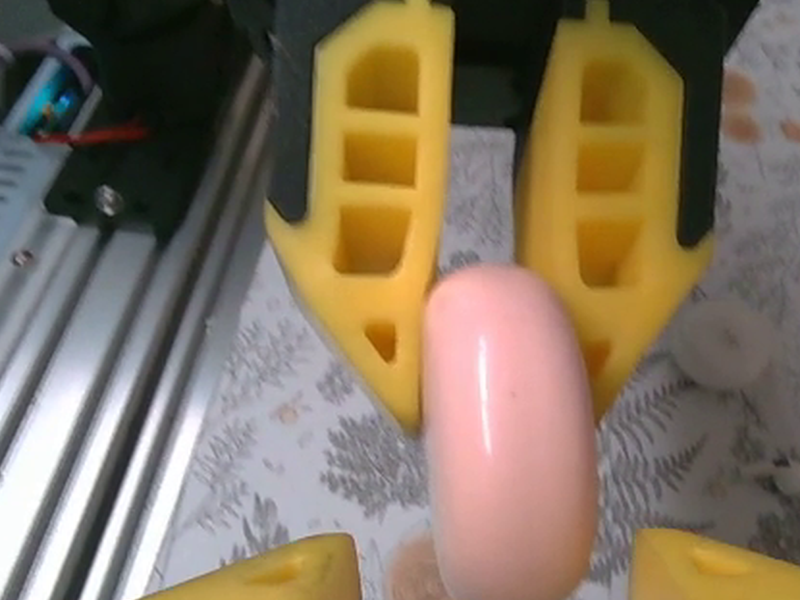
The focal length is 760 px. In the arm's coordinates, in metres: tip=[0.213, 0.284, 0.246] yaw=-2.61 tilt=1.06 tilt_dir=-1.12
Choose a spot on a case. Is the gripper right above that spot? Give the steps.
Case: pixel (507, 446)
Where the gripper would land: (497, 568)
Offset right in the picture ≈ -0.001 m
Offset up in the picture ≈ 0.010 m
Picture right, in the arm's axes = (cos(yaw), sin(yaw)) = (cos(-2.61), sin(-2.61)) = (-0.862, -0.507)
Picture up, in the arm's axes = (-sin(yaw), cos(yaw)) = (0.507, -0.862)
Move = offset right × picture right + offset up × picture up = -0.001 × (-0.862, -0.507) + 0.010 × (0.507, -0.862) = (0.006, -0.008) m
New position = tip + move = (0.213, 0.284) + (0.006, -0.008) = (0.219, 0.276) m
Length of the move = √(0.006² + (-0.008)²) = 0.010 m
Lined up (within 0.02 m)? 0.010 < 0.02, so yes
